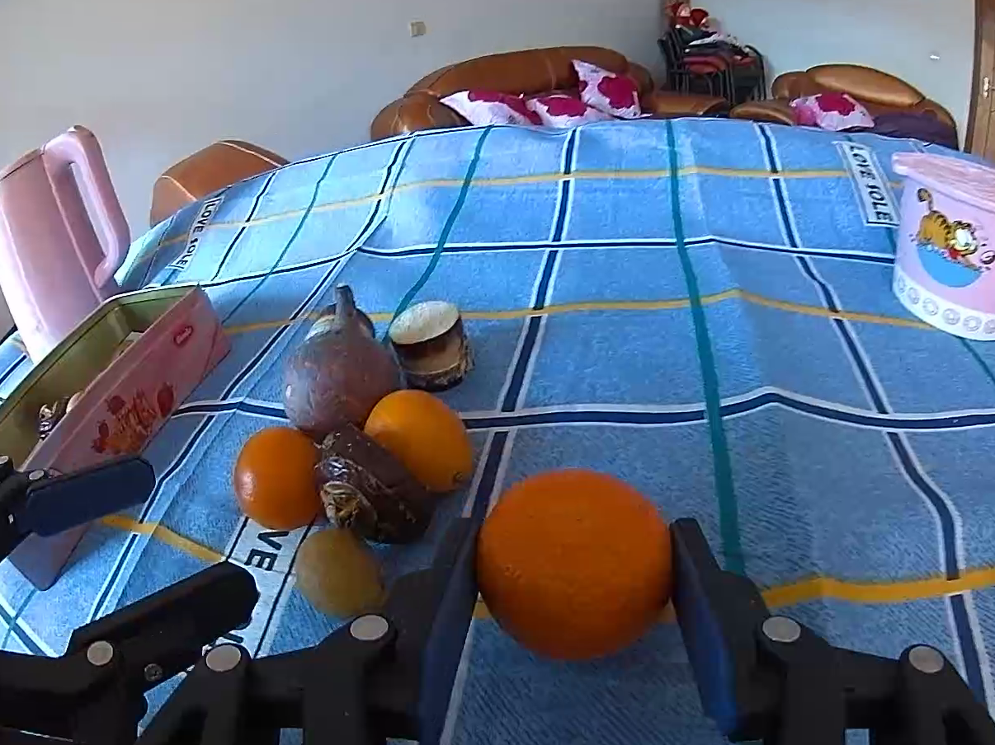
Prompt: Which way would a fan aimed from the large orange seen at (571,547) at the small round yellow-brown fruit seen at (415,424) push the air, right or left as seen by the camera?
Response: left

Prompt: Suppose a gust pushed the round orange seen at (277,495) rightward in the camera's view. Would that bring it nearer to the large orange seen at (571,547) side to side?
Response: yes

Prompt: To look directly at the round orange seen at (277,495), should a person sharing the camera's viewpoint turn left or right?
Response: left

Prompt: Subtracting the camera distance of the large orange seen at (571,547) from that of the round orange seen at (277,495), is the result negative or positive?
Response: positive

